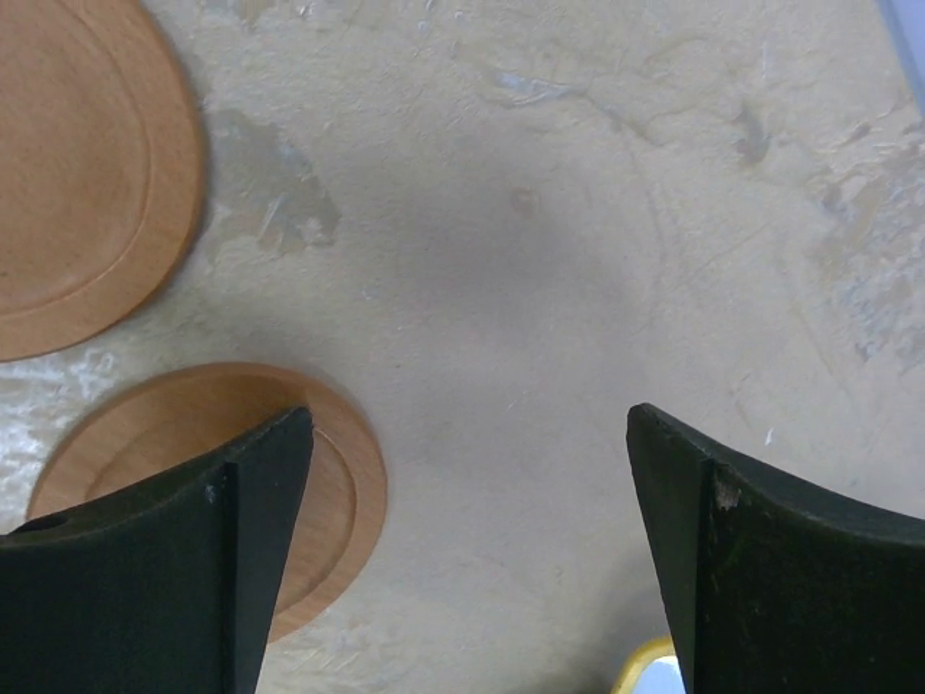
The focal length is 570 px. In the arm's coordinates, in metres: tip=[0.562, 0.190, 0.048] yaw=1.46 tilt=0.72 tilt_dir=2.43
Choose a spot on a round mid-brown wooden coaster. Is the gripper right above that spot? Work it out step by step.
Round mid-brown wooden coaster: at (184, 412)
Going straight down, the gripper lands at: (427, 380)
Gap right in the picture ≈ -0.067 m
Gap up in the picture ≈ 0.005 m, after correcting for the viewing angle (in raw pixels, the point is below the landing spot)
Picture right, in the arm's axes = (cos(yaw), sin(yaw)) = (cos(1.46), sin(1.46)) = (0.111, 0.994)
Picture up, in the arm's axes = (-sin(yaw), cos(yaw)) = (-0.994, 0.111)
Move = gap right × picture right + gap up × picture up = -0.067 × (0.111, 0.994) + 0.005 × (-0.994, 0.111) = (-0.012, -0.066) m
Goal = tip + move = (0.562, 0.190) + (-0.012, -0.066) = (0.550, 0.124) m
Length of the move = √((-0.012)² + (-0.066)²) = 0.067 m
Lined up (within 0.02 m)? 0.067 ≥ 0.02, so no
